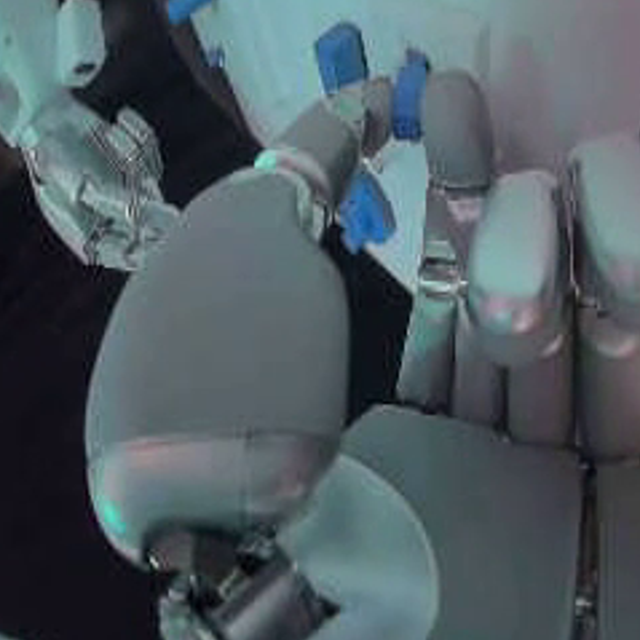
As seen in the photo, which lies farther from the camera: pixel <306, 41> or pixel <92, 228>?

Pixel <92, 228> is more distant.

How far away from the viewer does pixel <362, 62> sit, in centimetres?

It's roughly 13 cm from the lens.

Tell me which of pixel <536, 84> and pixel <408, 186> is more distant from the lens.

pixel <408, 186>

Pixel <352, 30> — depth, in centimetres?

The camera is 12 cm from pixel <352, 30>.

